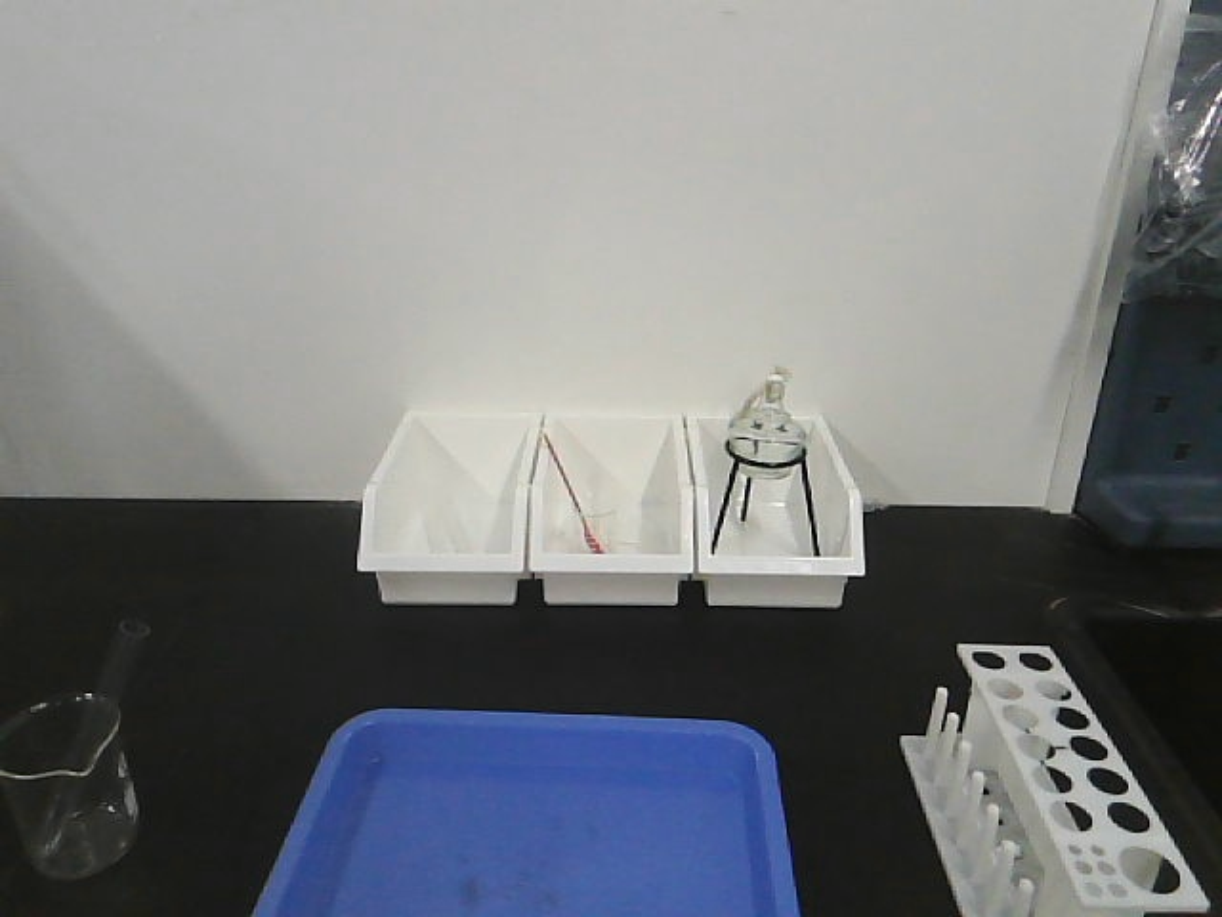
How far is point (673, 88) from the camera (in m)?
0.92
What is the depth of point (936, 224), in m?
0.97
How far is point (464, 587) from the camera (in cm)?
89.7
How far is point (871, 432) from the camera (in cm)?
105.2
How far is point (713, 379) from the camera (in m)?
1.04
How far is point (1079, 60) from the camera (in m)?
0.90
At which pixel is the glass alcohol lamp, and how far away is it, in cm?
(768, 447), 94.0 cm
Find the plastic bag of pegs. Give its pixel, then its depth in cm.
(1177, 241), 87.5 cm
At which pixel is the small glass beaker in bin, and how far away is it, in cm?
(596, 518), 104.3 cm
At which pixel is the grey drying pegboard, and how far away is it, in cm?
(1154, 472), 103.8 cm
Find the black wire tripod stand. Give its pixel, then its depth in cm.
(816, 541), 99.4 cm
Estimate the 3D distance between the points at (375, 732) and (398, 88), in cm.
60.9
